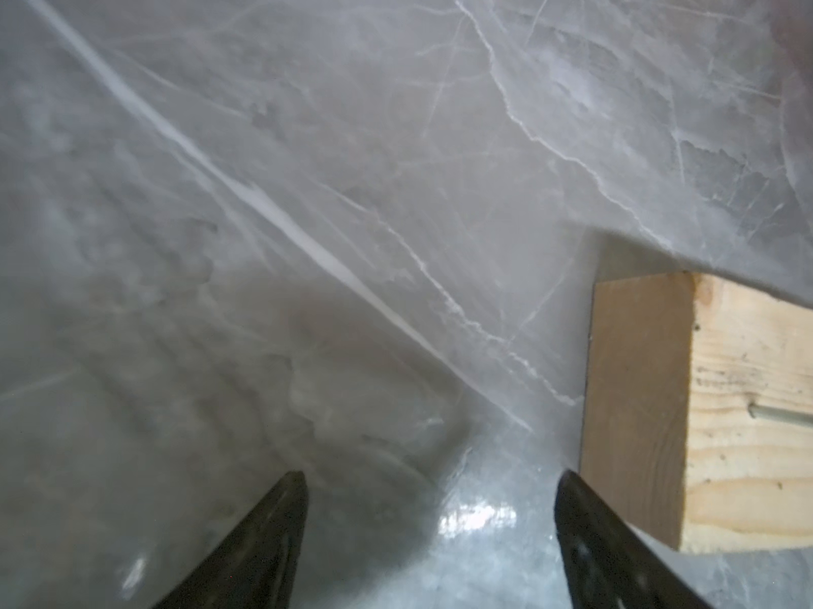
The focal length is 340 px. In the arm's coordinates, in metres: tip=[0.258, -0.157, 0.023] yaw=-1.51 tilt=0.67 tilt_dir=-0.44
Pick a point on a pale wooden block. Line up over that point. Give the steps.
Pale wooden block: at (723, 480)
Going straight down, the gripper lands at: (410, 472)
Offset right in the picture ≈ 0.087 m
Offset up in the picture ≈ 0.000 m
Picture right, in the arm's axes = (cos(yaw), sin(yaw)) = (cos(-1.51), sin(-1.51)) = (0.061, -0.998)
Picture up, in the arm's axes = (-sin(yaw), cos(yaw)) = (0.998, 0.061)
Move = offset right · picture right + offset up · picture up = 0.087 · (0.061, -0.998) + 0.000 · (0.998, 0.061) = (0.005, -0.087) m
Target = tip + move = (0.258, -0.157) + (0.005, -0.087) = (0.263, -0.244) m
Distance to move = √(0.005² + (-0.087)²) = 0.087 m
Lined up before moving (within 0.02 m)? 0.087 ≥ 0.02, so no
